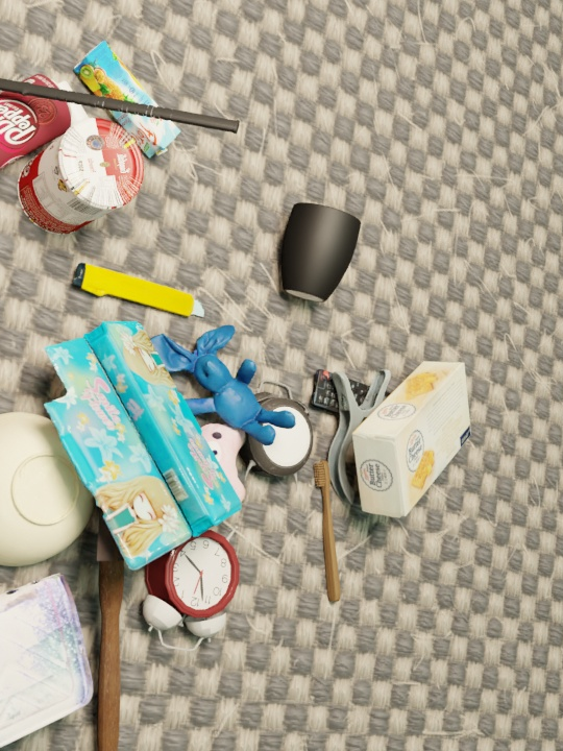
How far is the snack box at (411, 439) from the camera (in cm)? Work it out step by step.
Edge pixels: (465, 367), (359, 496)
Real size ≈ 19.9 cm
Apparent size = √((465 − 359)² + (496 − 367)²) = 167 px
Focal length ≈ 960 px
Distance from the camera = focal length × real size ÷ apparent size = 960 × 19.9 ÷ 167 = 114.4 cm
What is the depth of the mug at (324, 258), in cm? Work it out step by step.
Edge pixels: (329, 206), (301, 298)
Real size ≈ 11.4 cm
Apparent size = √((329 − 301)² + (298 − 206)²) = 96 px
Distance from the camera = focal length × real size ÷ apparent size = 960 × 11.4 ÷ 96 = 114.0 cm
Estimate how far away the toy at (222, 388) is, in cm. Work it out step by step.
Edge pixels: (152, 339), (293, 426)
Real size ≈ 18.0 cm
Apparent size = √((293 − 152)² + (426 − 339)²) = 166 px
Distance from the camera = focal length × real size ÷ apparent size = 960 × 18.0 ÷ 166 = 104.1 cm
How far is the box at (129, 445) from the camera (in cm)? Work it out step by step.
Edge pixels: (75, 338), (184, 542)
Real size ≈ 22.4 cm
Apparent size = √((184 − 75)² + (542 − 338)²) = 231 px
Distance from the camera = focal length × real size ÷ apparent size = 960 × 22.4 ÷ 231 = 93.1 cm
